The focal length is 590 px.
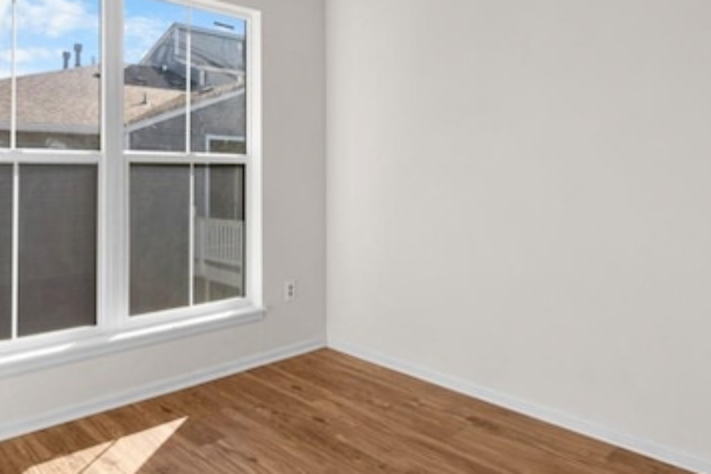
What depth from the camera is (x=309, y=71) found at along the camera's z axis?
3.88 m

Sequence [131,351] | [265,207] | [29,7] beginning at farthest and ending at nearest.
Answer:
[265,207]
[131,351]
[29,7]

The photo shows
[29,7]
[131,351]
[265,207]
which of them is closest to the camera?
[29,7]

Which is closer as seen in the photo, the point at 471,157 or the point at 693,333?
the point at 693,333

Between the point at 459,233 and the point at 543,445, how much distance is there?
1098mm

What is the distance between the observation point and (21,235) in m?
2.67

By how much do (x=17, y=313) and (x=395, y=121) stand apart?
92.6 inches

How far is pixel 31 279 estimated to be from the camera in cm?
273

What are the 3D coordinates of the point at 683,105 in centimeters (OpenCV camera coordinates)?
(132, -56, 261)

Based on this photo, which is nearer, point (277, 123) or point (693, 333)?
point (693, 333)

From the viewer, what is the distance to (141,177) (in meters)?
3.13

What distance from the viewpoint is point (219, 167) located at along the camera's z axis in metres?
3.56

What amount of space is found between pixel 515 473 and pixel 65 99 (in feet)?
8.69

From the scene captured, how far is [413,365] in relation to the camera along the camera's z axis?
3.69m

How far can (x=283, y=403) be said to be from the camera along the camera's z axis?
3178 millimetres

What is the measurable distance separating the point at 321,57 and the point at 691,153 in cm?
225

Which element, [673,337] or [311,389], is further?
[311,389]

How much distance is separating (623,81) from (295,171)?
194 cm

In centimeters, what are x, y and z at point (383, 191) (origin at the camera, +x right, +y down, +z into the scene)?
(15, -30, 374)

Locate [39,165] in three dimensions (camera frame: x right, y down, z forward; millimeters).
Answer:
(-1555, -350, 2688)

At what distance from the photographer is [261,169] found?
364 centimetres

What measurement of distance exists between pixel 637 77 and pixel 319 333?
8.07 feet

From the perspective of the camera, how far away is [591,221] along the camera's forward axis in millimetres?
2917
